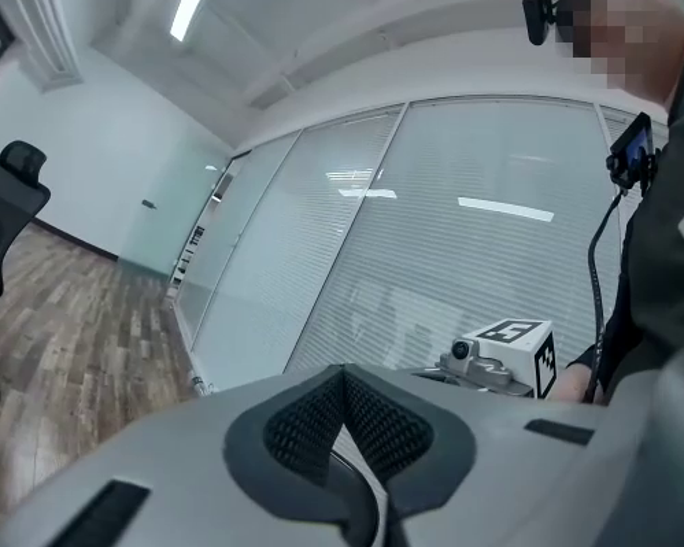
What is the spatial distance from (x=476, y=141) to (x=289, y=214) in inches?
46.81

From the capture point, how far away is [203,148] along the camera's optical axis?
2666 mm

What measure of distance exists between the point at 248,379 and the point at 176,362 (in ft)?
2.911

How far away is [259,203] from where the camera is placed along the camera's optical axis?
169.0 centimetres

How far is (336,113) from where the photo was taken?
5.130 ft

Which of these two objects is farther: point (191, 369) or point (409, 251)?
point (191, 369)

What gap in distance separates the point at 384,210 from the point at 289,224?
0.660 m

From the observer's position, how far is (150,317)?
167.2 centimetres

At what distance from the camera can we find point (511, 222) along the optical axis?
2.083ft

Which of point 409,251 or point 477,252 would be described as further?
point 409,251

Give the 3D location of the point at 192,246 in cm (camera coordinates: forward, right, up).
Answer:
(297.2, -247.9, 44.1)

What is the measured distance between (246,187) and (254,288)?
1.376 metres

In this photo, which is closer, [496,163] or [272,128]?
[496,163]

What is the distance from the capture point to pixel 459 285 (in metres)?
0.680

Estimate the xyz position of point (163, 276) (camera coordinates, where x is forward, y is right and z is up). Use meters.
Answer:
(2.776, -2.926, -0.068)

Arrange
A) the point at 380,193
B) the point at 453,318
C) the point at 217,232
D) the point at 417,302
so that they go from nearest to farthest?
the point at 453,318 → the point at 417,302 → the point at 380,193 → the point at 217,232

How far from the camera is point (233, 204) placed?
204.8 cm

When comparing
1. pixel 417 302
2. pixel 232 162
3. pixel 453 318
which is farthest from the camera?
pixel 232 162

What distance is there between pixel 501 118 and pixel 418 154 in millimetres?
497

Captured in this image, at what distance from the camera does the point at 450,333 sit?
2.120 ft

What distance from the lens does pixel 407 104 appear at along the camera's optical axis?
112.0 centimetres

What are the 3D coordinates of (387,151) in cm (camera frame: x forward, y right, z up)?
(109.0, 26.8, 71.7)

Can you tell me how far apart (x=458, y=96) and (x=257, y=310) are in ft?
6.011
